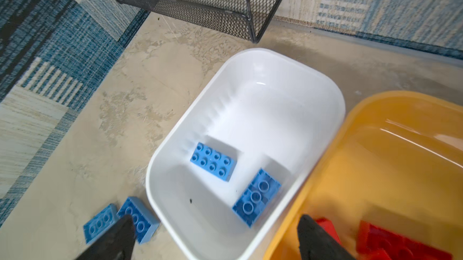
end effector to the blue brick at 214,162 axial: 150 mm.
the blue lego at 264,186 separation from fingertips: 151 mm.
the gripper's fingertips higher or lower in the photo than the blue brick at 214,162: Lower.
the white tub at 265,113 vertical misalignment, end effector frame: Down by 22 mm.
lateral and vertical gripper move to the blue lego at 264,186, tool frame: Right by 64 mm; down by 81 mm.
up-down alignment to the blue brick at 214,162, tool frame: Down by 74 mm.
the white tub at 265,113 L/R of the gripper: Right.
